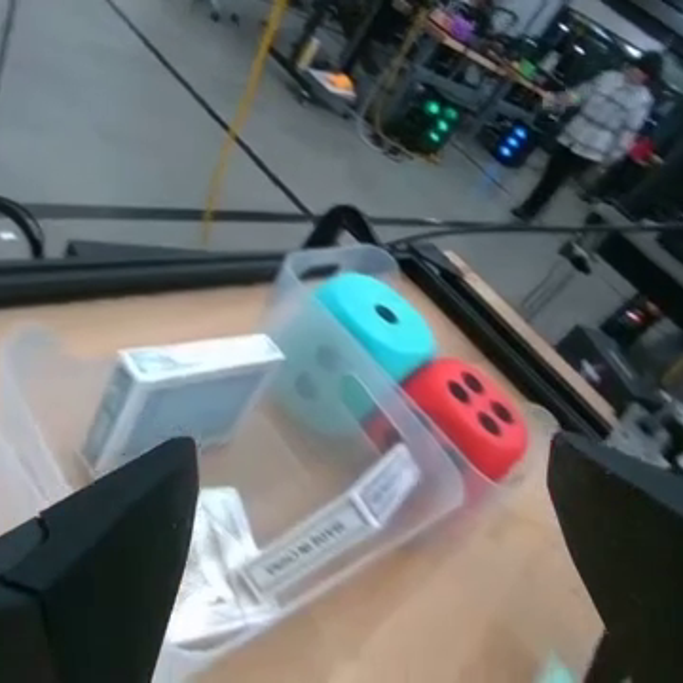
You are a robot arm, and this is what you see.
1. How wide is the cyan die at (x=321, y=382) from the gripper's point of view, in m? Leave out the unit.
0.066
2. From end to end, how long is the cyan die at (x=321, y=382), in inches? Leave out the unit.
4.2
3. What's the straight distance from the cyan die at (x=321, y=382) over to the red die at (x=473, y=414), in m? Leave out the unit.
0.091
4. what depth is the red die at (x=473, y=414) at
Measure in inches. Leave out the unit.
14.2
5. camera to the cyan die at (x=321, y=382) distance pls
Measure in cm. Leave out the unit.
37.2
